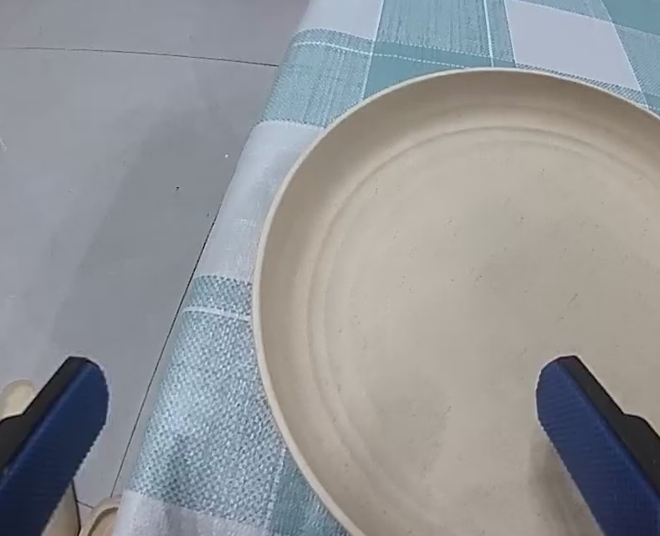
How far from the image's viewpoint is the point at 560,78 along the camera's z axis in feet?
0.619

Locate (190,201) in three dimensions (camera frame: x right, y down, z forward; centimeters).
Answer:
(-21.9, -10.1, 77.7)

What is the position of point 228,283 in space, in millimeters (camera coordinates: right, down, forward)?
(-34, 6, 170)

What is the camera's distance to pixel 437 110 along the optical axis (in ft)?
0.625

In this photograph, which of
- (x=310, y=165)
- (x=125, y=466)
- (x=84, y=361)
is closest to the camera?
(x=84, y=361)

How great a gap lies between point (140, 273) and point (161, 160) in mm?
219

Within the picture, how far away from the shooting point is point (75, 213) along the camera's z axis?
2.489 feet

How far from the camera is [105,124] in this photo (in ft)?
2.832

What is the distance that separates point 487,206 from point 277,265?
8.3cm

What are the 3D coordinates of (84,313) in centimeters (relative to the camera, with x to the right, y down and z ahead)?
(-34.9, 7.1, 67.2)

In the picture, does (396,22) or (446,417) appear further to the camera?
(396,22)

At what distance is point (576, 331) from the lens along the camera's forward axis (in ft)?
0.521

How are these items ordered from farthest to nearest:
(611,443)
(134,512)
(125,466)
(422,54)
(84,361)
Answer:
(125,466), (422,54), (134,512), (84,361), (611,443)

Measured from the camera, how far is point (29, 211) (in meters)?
0.754

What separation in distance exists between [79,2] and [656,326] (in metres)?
1.414

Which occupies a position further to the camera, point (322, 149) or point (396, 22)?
point (396, 22)

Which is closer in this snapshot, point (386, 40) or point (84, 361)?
point (84, 361)

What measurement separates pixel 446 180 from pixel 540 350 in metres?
0.072

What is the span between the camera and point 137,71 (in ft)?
3.091

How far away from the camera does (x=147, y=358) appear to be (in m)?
0.646

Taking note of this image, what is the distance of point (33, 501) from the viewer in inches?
2.88

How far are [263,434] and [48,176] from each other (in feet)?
2.718

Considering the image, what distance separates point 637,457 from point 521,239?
113mm
